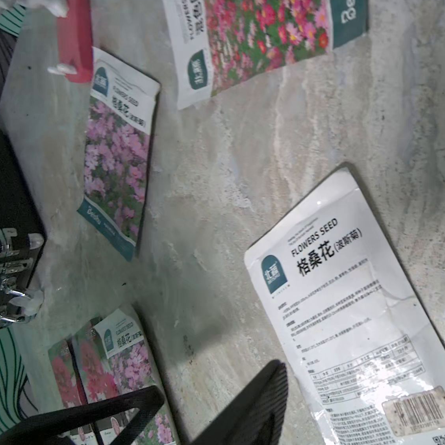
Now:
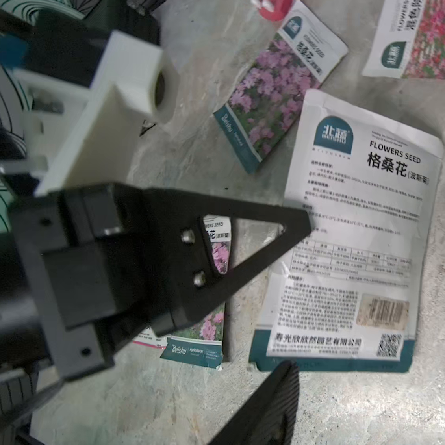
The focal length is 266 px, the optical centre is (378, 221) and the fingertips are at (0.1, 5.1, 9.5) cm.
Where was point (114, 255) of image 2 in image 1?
out of view
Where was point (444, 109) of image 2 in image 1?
[265, 114]
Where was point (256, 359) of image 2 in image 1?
out of view
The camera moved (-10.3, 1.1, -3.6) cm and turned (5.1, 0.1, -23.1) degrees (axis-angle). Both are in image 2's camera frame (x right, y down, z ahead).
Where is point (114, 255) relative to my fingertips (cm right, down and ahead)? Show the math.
Same point in image 1: out of view, so can't triangulate
Depth ≈ 10.8 cm
Right of the camera = (x - centre x) * depth / focal length = (114 - 378) * 10.8 / 266 = -10.7 cm
Down from the camera = (y - centre y) * depth / focal length = (255 - 221) * 10.8 / 266 = 1.4 cm
Offset = (right, down, depth) - fingertips = (-10.7, 1.4, 10.8) - (0.1, 5.1, 9.5) = (-10.8, -3.7, 1.3) cm
Would the fingertips close on that exact spot? no
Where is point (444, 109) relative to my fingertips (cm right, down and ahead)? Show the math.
Same point in image 1: (265, 114)
Lens distortion: small
Corrected for the turn = (265, 114) rotated by (-5.1, -0.1, 23.1) degrees = (313, 106)
Shift in x = 313 - 444 = -131 px
Pixels from centre = 313 - 378 = -65 px
Depth = (focal length * move right - pixels from centre * move ahead) / shift = (266 * (-10.3) - (-65) * (-3.6)) / (-131) = (-2739.8 - 234) / (-131) = -2973.8 / (-131) = 22.7 cm
Right of the camera ≈ 5.6 cm
Down from the camera ≈ -8.9 cm
Offset = (right, down, depth) - fingertips = (5.6, -8.9, 22.7) - (0.1, 5.1, 9.5) = (5.5, -14.0, 13.2) cm
Would the fingertips close on that exact spot? no
